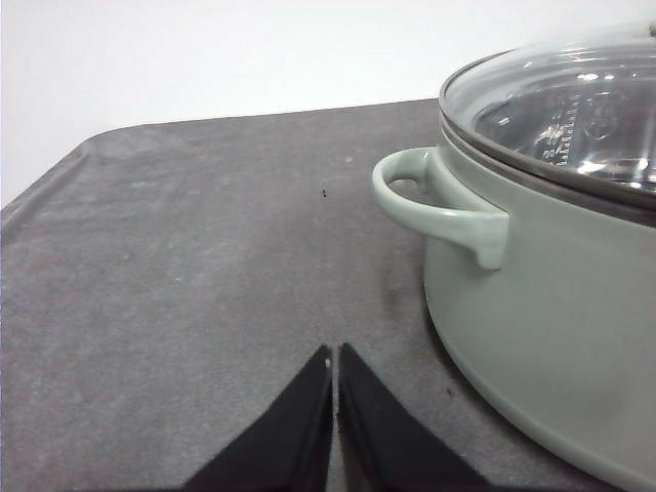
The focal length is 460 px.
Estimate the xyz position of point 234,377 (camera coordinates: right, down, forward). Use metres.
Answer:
(-0.065, 0.080, 0.282)

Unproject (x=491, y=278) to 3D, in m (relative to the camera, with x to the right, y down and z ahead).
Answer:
(0.061, 0.013, 0.190)

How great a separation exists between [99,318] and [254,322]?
0.116 meters

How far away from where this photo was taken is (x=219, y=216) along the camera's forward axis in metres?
0.455

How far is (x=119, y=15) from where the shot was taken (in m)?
0.645

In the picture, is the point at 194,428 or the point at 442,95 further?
the point at 194,428

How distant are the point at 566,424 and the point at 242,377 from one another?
0.577 feet

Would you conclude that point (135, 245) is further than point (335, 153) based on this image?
No

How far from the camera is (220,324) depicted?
32.2cm

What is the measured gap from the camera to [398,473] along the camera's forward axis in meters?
0.072

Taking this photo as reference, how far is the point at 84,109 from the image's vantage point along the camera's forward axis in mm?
709

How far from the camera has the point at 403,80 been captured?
2.315 feet

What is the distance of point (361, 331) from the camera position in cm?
30.5

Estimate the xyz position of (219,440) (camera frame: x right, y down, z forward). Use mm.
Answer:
(-64, 103, 246)

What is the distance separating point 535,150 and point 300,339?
0.194 meters

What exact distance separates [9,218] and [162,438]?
366mm

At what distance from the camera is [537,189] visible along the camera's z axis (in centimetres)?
15.7

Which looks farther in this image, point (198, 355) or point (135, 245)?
point (135, 245)

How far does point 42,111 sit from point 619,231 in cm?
80.4

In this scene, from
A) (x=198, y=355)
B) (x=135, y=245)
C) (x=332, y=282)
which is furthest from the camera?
(x=135, y=245)

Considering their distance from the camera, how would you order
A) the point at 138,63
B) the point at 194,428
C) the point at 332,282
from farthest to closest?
the point at 138,63, the point at 332,282, the point at 194,428

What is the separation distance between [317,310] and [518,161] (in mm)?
197

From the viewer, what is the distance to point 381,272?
14.07 inches
